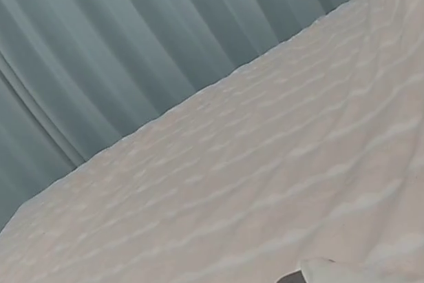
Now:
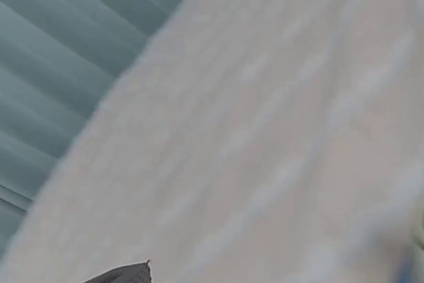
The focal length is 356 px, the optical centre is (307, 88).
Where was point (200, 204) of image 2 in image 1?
[231, 230]
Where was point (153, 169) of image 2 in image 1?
[204, 188]
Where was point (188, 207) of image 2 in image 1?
[221, 229]
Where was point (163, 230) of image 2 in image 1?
[198, 236]
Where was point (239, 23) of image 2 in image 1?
[305, 104]
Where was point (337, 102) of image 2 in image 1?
[339, 205]
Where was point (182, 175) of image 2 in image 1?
[225, 204]
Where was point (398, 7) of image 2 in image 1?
[402, 158]
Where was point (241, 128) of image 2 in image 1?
[277, 191]
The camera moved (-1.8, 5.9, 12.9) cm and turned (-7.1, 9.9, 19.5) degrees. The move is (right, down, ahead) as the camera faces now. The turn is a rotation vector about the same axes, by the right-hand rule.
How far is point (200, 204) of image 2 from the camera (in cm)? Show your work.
Match in image 1: (231, 230)
Lens distortion: too large to triangulate
Estimated depth ≈ 28.5 cm
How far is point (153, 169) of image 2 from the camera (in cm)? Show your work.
Match in image 1: (204, 188)
Lens distortion: too large to triangulate
Estimated depth ≈ 40.0 cm
